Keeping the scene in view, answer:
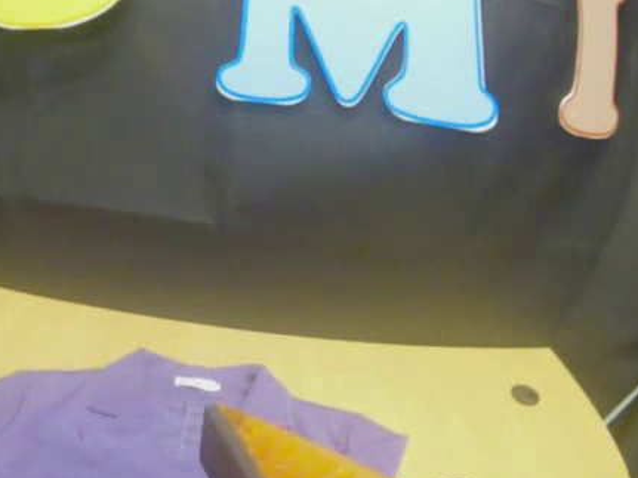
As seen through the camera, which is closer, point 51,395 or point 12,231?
point 51,395

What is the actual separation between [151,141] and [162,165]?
0.036m

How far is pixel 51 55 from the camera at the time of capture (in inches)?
19.19

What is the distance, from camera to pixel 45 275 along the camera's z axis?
1.953ft

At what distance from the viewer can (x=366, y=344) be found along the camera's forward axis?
2.263 feet

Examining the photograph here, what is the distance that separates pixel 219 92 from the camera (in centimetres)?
54.2

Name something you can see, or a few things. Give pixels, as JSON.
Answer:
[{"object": "table", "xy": [471, 422]}]

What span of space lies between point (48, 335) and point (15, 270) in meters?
0.152

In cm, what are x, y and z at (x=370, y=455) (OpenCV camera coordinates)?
(7.6, 23.5, 43.7)

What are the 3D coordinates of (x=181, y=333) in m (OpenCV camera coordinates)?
(-0.178, 0.146, 0.612)

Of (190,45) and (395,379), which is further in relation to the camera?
(395,379)

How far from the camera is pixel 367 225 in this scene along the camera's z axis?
2.047ft

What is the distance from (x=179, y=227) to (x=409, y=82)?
359mm

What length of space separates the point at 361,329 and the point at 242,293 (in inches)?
7.52

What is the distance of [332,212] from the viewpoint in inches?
24.09

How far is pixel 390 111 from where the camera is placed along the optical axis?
56.6 cm

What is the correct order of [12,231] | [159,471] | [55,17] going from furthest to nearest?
[12,231]
[55,17]
[159,471]

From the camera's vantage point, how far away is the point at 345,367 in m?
0.621
